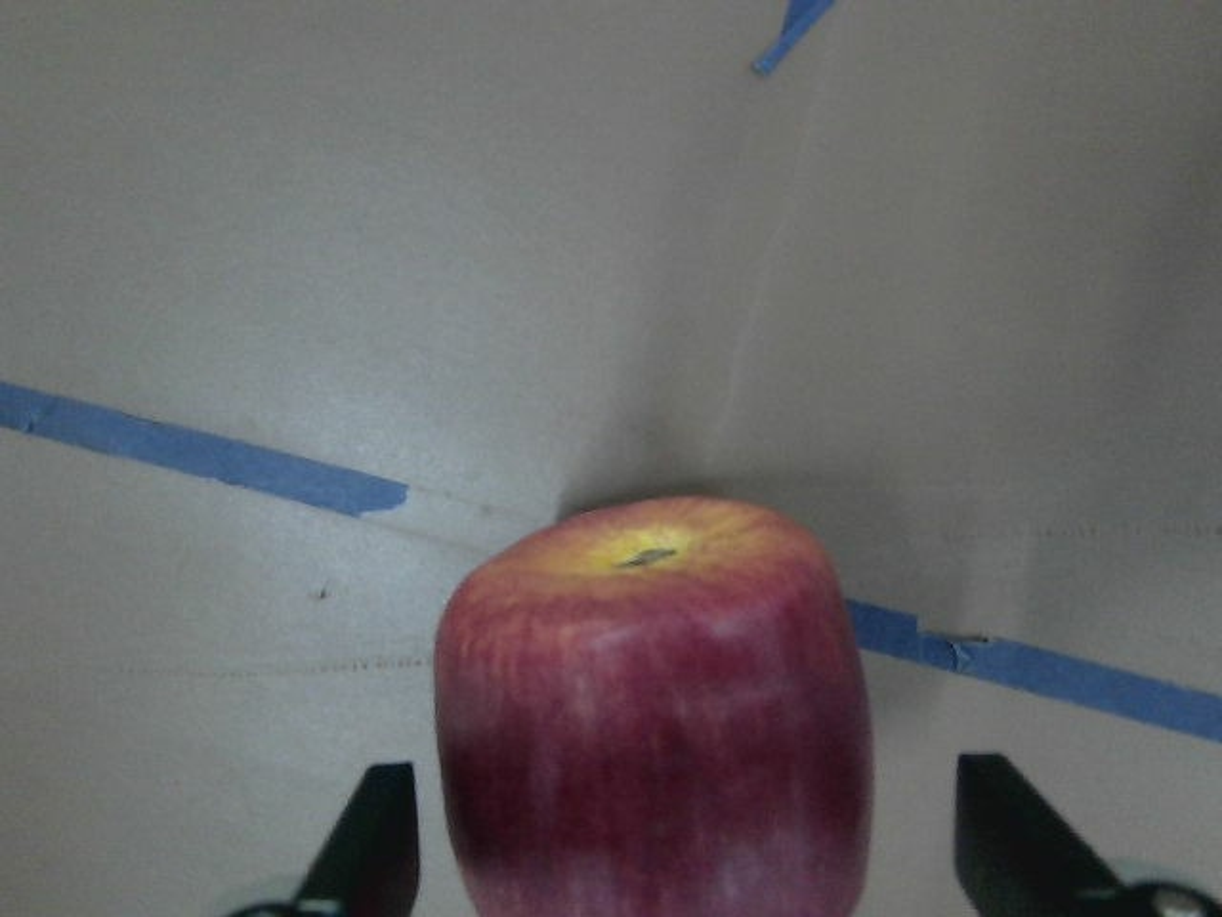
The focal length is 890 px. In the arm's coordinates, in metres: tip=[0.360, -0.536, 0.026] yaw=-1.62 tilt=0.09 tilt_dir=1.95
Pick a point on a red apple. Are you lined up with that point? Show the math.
Red apple: at (655, 715)
Going straight down, the gripper lands at: (680, 780)
Gap right in the picture ≈ -0.002 m
Gap up in the picture ≈ 0.029 m
Picture right, in the arm's axes = (cos(yaw), sin(yaw)) = (cos(-1.62), sin(-1.62)) = (-0.049, -0.999)
Picture up, in the arm's axes = (-sin(yaw), cos(yaw)) = (0.999, -0.049)
Move = gap right × picture right + gap up × picture up = -0.002 × (-0.049, -0.999) + 0.029 × (0.999, -0.049) = (0.029, 0.001) m
Target = tip + move = (0.360, -0.536) + (0.029, 0.001) = (0.389, -0.535) m
Length of the move = √(0.029² + 0.001²) = 0.029 m
Lined up (within 0.02 m)? 0.029 ≥ 0.02, so no
